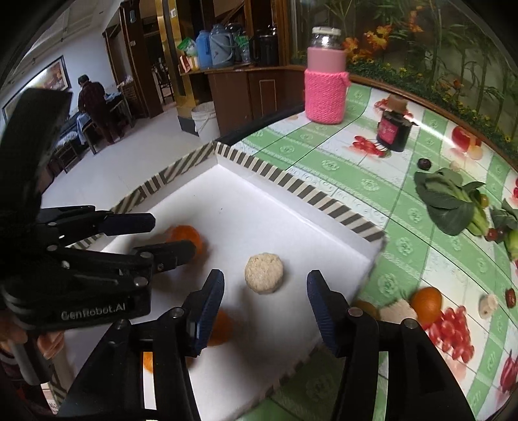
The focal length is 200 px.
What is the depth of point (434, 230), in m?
0.167
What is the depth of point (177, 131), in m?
2.102
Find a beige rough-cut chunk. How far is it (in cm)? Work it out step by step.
Pixel: (263, 269)
Edges: (264, 253), (264, 293)
Apparent span = 293 - 253 = 40 px
Physical span ≈ 3.0 cm
Depth = focal length × physical span / apparent span = 200 × 3.0 / 40 = 15.0 cm
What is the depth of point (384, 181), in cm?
22.0
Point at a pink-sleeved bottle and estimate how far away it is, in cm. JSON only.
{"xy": [326, 78], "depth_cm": 24.9}
